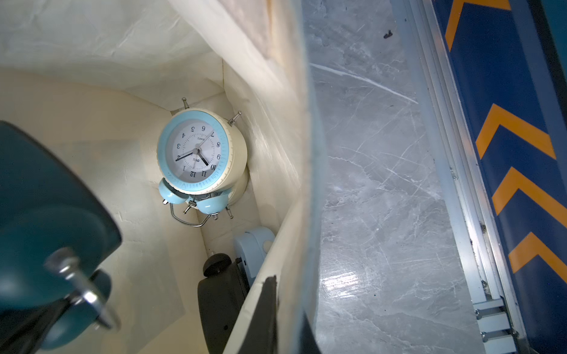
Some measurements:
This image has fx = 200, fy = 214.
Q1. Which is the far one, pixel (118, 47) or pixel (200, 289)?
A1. pixel (200, 289)

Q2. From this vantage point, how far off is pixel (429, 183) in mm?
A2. 292

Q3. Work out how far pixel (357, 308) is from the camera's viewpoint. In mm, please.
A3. 298

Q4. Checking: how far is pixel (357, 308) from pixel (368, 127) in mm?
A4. 245

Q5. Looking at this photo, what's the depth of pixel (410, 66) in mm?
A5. 298

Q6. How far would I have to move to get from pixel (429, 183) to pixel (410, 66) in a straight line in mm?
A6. 160

